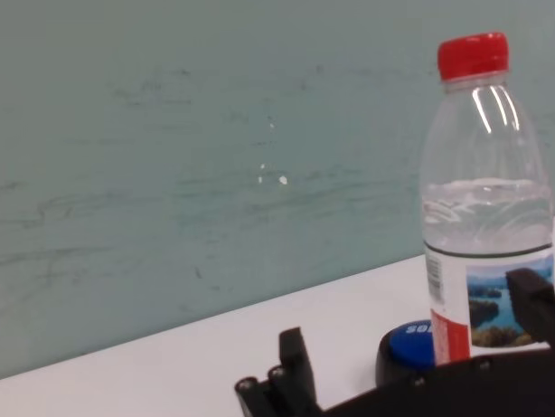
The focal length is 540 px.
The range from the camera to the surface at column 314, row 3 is 55.6 centimeters.
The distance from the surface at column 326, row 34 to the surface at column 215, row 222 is 22.5 centimeters.
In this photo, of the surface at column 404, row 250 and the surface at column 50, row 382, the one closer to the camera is the surface at column 50, row 382.
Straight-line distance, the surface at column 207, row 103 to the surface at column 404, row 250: 29.9 centimeters.
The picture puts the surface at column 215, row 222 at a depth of 54.3 centimeters.
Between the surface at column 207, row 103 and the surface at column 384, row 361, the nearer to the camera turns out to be the surface at column 384, row 361.
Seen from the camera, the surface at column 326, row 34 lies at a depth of 56.8 centimeters.
